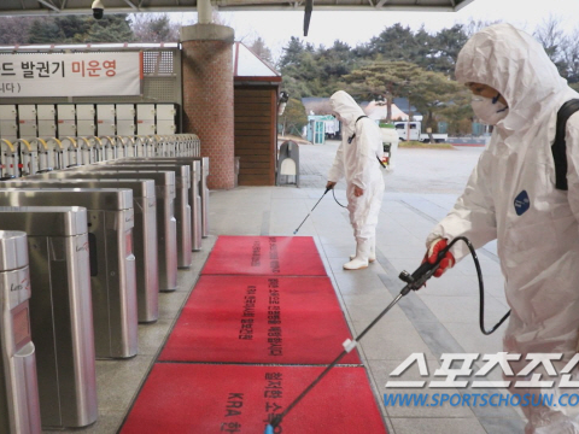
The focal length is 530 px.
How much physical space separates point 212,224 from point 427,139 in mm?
17541

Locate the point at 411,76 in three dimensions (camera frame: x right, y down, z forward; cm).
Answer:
(471, -544, 2097)

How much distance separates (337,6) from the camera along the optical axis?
11.9 metres

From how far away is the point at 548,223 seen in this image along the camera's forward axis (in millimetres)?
1615

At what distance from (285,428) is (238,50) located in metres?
10.7

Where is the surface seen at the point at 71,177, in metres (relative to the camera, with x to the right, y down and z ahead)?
(-1.46, -0.26, 3.49)

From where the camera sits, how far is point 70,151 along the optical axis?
5294mm

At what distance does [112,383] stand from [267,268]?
233 cm

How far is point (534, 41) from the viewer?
1.70 m

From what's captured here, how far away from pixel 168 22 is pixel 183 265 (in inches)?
1040

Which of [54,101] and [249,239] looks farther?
[54,101]

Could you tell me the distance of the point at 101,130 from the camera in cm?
1032

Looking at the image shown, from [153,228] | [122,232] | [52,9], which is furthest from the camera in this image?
[52,9]

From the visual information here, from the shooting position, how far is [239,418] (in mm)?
2210

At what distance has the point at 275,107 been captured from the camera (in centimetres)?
1148

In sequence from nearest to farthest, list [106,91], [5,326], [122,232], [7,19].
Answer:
1. [5,326]
2. [122,232]
3. [106,91]
4. [7,19]

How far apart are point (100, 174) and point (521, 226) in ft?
9.02

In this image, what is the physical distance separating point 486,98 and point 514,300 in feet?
2.17

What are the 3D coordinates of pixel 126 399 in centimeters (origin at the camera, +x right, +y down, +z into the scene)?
(-74, 82, 236)

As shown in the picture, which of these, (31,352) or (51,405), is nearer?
(31,352)

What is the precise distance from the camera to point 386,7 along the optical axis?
11.9m

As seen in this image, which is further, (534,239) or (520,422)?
(520,422)

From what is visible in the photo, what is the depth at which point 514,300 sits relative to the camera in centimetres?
175
